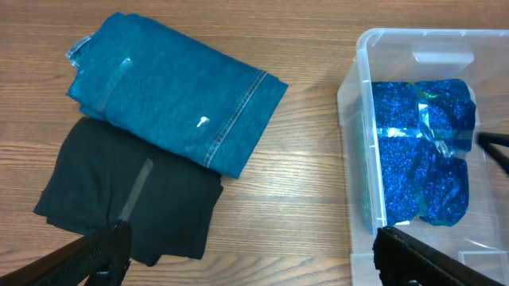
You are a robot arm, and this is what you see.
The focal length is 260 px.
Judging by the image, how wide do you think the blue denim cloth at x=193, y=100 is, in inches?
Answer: 7.0 inches.
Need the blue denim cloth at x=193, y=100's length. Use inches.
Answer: 12.2 inches.
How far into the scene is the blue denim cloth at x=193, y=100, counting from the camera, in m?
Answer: 0.385 metres.
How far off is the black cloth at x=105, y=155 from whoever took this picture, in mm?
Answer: 374 millimetres.
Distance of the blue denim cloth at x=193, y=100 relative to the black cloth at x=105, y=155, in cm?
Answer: 15.1 centimetres.
